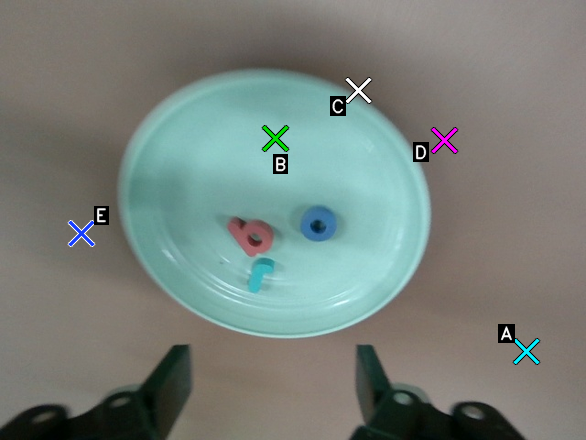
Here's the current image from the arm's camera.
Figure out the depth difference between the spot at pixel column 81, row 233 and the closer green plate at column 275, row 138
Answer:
Approx. 54 mm.
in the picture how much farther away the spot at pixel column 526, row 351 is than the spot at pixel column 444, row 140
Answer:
Approx. 94 mm.
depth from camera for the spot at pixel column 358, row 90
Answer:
Approx. 210 mm.
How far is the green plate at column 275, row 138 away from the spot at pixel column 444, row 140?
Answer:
Approx. 106 mm.
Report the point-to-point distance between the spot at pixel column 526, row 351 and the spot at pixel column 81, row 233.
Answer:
Approx. 392 mm.
